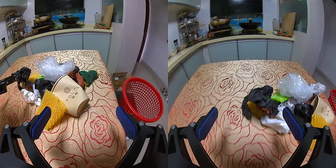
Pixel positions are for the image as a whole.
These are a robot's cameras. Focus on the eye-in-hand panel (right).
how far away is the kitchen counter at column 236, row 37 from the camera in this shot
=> 78.2 cm
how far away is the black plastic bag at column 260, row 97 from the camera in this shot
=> 14.5 cm
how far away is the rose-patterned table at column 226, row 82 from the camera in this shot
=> 30.1 cm
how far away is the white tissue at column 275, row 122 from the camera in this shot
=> 14.3 cm
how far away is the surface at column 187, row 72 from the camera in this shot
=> 50.5 cm
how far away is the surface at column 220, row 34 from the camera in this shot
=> 87.3 cm
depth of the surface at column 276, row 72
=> 35.3 cm
